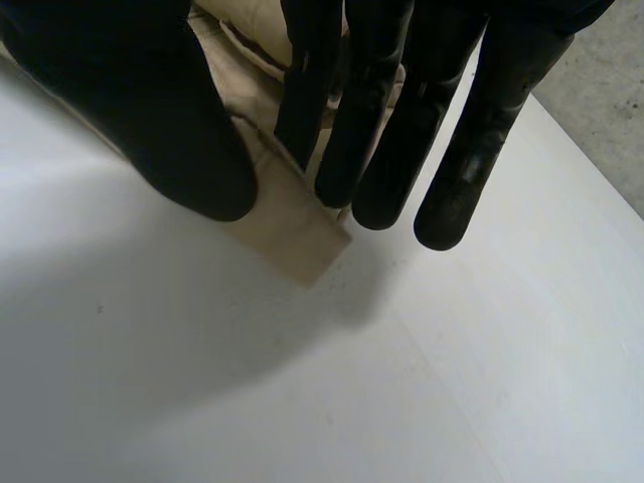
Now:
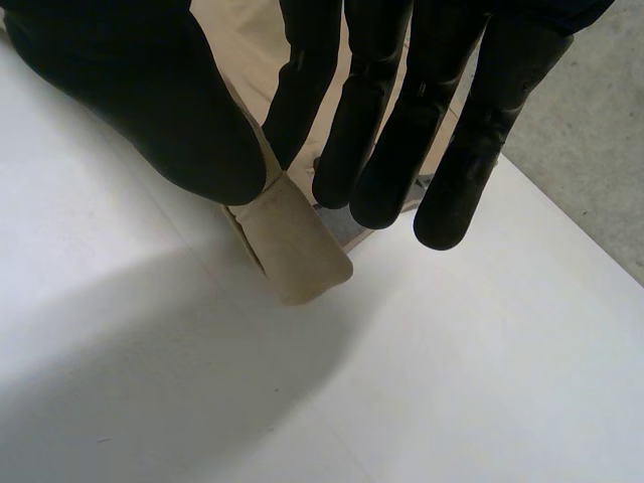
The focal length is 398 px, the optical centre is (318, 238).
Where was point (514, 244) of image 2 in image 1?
[619, 266]
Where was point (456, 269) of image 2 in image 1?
[568, 279]
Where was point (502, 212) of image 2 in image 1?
[605, 231]
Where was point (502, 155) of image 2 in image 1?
[600, 173]
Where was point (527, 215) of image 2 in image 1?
[629, 240]
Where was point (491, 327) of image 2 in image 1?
[606, 347]
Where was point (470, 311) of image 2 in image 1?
[584, 326]
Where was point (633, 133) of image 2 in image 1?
out of view
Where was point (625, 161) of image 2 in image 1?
out of view
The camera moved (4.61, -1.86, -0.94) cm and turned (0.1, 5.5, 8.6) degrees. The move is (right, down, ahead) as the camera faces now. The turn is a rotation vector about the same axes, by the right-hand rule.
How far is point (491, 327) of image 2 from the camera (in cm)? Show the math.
In image 1: (606, 347)
Lens distortion: small
With the camera's turn undone = (606, 347) rotated by (-0.1, -5.5, -8.6) degrees = (564, 302)
Parallax in x = 564 - 491 = 73 px
Pixels from centre = 564 - 318 = 246 px
Depth = (focal length * move right - pixels from centre * move ahead) / parallax = (398 * 4.61 - 246 * (-0.94)) / 73 = (1834.78 - (-231.24)) / 73 = 2066.02 / 73 = 28.3 cm
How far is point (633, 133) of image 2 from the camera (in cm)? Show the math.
In image 1: out of view, so can't triangulate
Depth: about 50.2 cm
